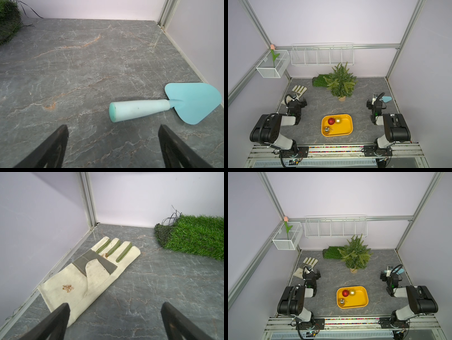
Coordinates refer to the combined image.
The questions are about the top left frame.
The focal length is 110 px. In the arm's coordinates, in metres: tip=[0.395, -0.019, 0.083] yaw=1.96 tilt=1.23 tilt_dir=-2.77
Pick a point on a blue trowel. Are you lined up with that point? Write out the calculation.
Blue trowel: at (189, 102)
Spot straight below the gripper: (110, 148)
Offset right in the picture ≈ 0.139 m
Offset up in the picture ≈ 0.066 m
Picture right, in the arm's axes = (cos(yaw), sin(yaw)) = (cos(1.96), sin(1.96)) = (-0.379, 0.925)
Picture up, in the arm's axes = (-sin(yaw), cos(yaw)) = (-0.925, -0.379)
Move = offset right * picture right + offset up * picture up = 0.139 * (-0.379, 0.925) + 0.066 * (-0.925, -0.379) = (-0.114, 0.104) m
Goal = tip + move = (0.395, -0.019) + (-0.114, 0.104) = (0.281, 0.085) m
Length of the move = sqrt((-0.114)^2 + 0.104^2) = 0.154 m
Lined up (within 0.02 m)? 0.154 >= 0.02, so no
